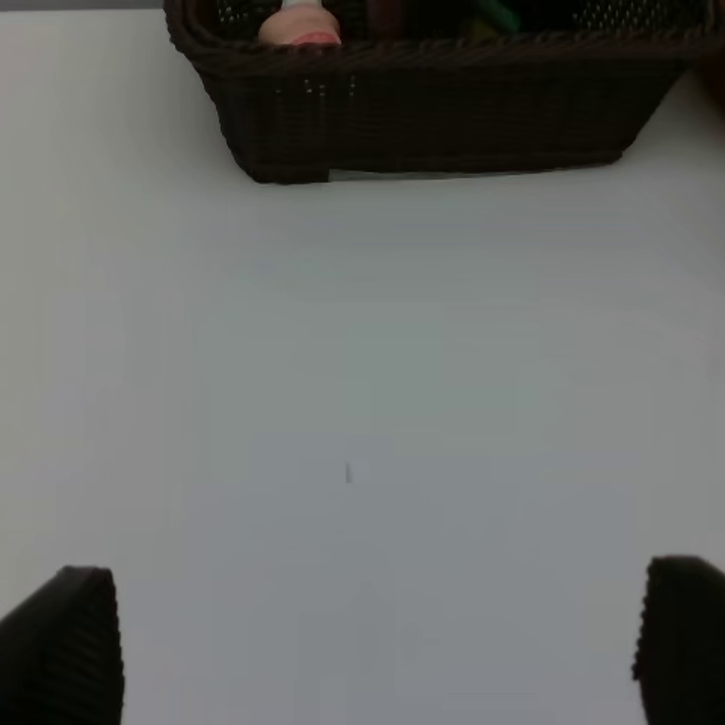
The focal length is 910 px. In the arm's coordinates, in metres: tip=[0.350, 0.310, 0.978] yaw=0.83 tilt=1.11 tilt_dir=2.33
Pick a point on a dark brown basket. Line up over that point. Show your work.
Dark brown basket: at (552, 98)
Where the gripper would land: below the picture
Gap right in the picture ≈ 0.132 m
Gap up in the picture ≈ 0.385 m
Picture right, in the arm's axes = (cos(yaw), sin(yaw)) = (cos(0.83), sin(0.83)) = (0.675, 0.738)
Picture up, in the arm's axes = (-sin(yaw), cos(yaw)) = (-0.738, 0.675)
Move = gap right × picture right + gap up × picture up = 0.132 × (0.675, 0.738) + 0.385 × (-0.738, 0.675) = (-0.195, 0.357) m
New position = tip + move = (0.350, 0.310) + (-0.195, 0.357) = (0.155, 0.667) m
Distance to move = √((-0.195)² + 0.357²) = 0.407 m
Lined up already (within 0.02 m)? 0.407 ≥ 0.02, so no
